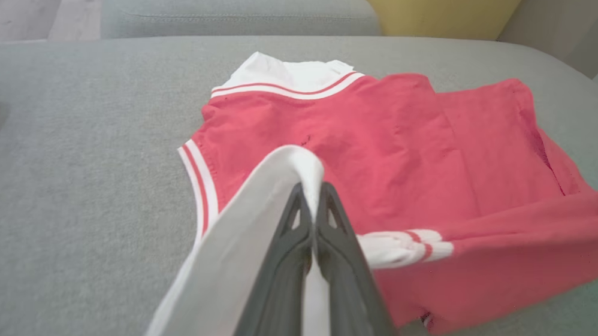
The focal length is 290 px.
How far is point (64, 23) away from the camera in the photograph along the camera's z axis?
1.063 m

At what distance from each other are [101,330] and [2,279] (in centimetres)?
6.7

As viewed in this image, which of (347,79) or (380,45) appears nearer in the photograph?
(347,79)

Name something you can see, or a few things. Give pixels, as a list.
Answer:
- white sleeve cloth [241,249]

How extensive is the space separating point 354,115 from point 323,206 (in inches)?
7.74

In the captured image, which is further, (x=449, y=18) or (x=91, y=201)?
(x=449, y=18)

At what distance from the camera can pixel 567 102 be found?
0.400 meters

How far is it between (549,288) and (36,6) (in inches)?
65.65

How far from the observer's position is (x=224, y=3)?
52.8 centimetres

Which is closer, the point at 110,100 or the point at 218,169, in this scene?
the point at 218,169

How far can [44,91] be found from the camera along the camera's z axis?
0.268 metres

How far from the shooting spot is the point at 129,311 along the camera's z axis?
0.163 m

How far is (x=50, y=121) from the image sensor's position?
0.243 meters

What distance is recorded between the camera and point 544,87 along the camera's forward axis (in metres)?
0.419

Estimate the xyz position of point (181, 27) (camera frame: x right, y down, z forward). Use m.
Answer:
(-0.200, -0.241, 0.504)

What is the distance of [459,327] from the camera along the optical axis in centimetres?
17.7

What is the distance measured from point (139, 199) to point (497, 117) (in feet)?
1.191

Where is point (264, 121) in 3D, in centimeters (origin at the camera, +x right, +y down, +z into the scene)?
(-2.8, -3.8, 24.3)
